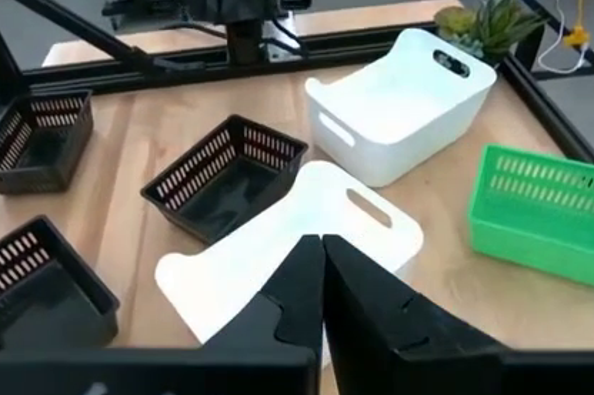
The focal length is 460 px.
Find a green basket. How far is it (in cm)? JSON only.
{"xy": [563, 213], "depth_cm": 46.7}
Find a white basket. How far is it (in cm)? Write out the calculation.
Position in the image: (391, 113)
Endpoints: (320, 146), (482, 62)
Apparent span = sqrt((482 - 320)^2 + (146 - 62)^2) = 182 px
Physical span ≈ 21.1 cm
Distance from the camera = focal length * physical span / apparent span = 460 * 21.1 / 182 = 53.3 cm
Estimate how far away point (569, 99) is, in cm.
183.8
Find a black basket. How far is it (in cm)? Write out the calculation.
Position in the image: (230, 177)
Endpoints: (175, 223), (283, 134)
Apparent span = sqrt((283 - 175)^2 + (223 - 134)^2) = 140 px
Physical span ≈ 15.5 cm
Distance from the camera = focal length * physical span / apparent span = 460 * 15.5 / 140 = 50.9 cm
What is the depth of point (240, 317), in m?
0.065
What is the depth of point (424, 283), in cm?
42.6
